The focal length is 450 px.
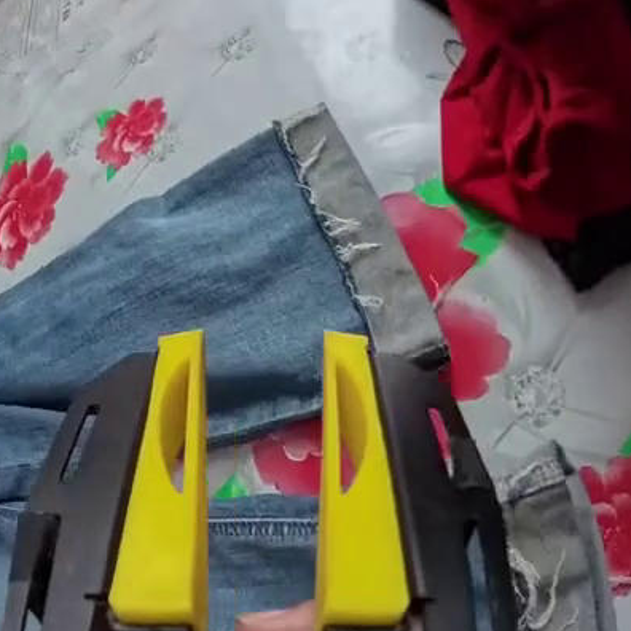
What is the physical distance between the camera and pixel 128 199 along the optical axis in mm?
337

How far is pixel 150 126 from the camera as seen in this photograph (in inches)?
13.79

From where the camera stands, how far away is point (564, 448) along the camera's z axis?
213mm

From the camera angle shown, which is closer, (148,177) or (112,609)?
(112,609)

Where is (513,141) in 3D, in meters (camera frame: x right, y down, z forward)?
(0.109, -0.093, 0.225)

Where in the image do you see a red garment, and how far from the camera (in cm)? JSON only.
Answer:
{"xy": [553, 78], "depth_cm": 20.6}

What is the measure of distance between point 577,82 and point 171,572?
0.265 m

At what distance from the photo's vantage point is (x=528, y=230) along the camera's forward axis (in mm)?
234

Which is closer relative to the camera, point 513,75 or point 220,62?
point 513,75

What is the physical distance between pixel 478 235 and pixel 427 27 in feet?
0.564

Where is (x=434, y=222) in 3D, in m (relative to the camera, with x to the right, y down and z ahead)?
(0.071, -0.055, 0.261)

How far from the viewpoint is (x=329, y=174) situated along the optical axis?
0.279 metres

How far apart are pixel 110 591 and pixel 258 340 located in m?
0.208

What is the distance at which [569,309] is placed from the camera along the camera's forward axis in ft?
0.750

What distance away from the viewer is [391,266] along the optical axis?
25.4 centimetres

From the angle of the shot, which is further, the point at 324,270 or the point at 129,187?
the point at 129,187

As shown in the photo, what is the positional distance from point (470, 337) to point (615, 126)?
0.132 metres

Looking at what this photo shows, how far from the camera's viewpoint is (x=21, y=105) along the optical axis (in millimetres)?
435
